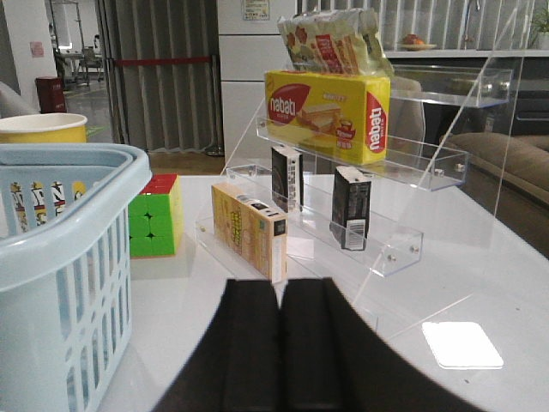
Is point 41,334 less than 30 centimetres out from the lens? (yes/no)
yes

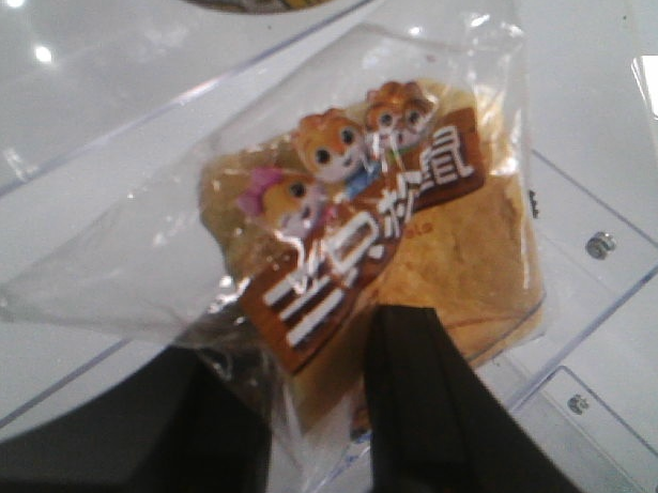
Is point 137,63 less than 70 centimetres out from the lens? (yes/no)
yes

